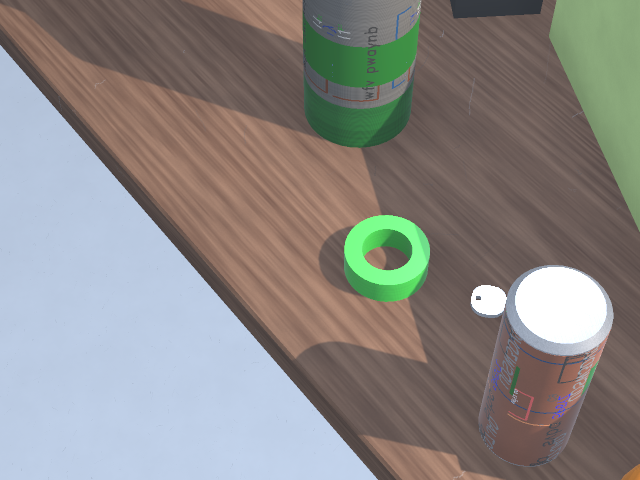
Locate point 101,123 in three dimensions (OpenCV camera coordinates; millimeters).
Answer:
(-154, -82, 831)

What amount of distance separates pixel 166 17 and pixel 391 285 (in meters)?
0.302

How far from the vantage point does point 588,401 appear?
70.3cm

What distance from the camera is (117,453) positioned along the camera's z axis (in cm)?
155.0

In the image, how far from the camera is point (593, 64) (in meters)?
0.805

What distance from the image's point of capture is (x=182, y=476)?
5.024 ft

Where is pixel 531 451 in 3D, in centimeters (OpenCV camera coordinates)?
(11.8, 11.8, 65.8)

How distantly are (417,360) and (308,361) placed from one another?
66mm

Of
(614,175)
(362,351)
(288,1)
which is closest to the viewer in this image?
(362,351)

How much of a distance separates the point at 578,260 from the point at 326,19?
0.223 metres

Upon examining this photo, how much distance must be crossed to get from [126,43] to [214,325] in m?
0.832

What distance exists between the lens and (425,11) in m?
0.897

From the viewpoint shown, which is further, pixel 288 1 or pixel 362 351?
pixel 288 1

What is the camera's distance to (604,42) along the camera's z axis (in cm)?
77.9

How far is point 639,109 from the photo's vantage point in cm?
74.3

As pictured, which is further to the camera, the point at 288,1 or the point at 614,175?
the point at 288,1

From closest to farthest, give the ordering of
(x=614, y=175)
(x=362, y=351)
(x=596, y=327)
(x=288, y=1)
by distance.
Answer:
1. (x=596, y=327)
2. (x=362, y=351)
3. (x=614, y=175)
4. (x=288, y=1)

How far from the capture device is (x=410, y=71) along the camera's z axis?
785 millimetres

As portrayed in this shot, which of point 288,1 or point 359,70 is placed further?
point 288,1

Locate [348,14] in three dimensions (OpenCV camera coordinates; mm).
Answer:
(17, -137, 719)

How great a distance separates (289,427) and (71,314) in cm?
35.8

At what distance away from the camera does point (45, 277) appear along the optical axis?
67.43 inches

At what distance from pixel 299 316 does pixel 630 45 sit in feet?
0.877
